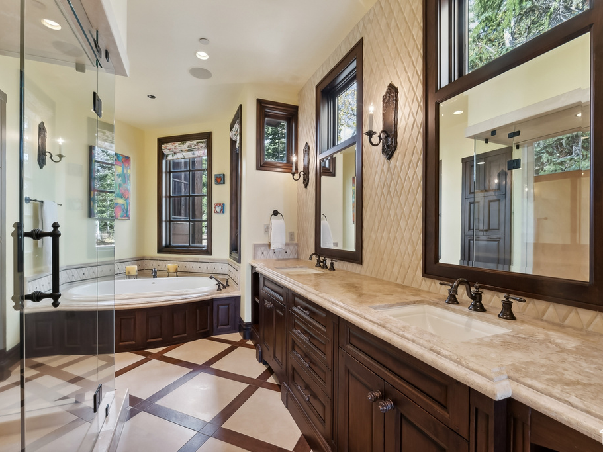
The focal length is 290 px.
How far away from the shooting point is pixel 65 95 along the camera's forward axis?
1296 mm

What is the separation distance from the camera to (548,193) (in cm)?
111

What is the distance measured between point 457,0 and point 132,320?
3704mm

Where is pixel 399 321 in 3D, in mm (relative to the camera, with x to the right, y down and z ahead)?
(357, 353, 1065)

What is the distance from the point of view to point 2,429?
914 mm

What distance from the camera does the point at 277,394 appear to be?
2.23m

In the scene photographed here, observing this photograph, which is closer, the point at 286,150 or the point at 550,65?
the point at 550,65

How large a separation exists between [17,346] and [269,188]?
258 centimetres

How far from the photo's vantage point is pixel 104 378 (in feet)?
5.62

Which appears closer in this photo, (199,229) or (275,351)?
(275,351)

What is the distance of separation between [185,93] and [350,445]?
3.75 metres

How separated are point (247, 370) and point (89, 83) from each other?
2.45m

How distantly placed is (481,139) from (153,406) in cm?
264

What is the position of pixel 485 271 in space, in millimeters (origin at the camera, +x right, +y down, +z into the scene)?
(816, 204, 1308)

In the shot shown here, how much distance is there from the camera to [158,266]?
448cm

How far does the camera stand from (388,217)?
76.1 inches

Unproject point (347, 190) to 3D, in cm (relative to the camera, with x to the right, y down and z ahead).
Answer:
(39, -31, 247)

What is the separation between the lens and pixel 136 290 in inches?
151

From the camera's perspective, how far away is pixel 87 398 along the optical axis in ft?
4.78

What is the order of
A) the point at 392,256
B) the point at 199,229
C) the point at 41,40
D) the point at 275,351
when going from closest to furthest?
the point at 41,40 < the point at 392,256 < the point at 275,351 < the point at 199,229

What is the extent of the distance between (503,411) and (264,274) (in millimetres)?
2036

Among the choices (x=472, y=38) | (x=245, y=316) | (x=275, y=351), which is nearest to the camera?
(x=472, y=38)
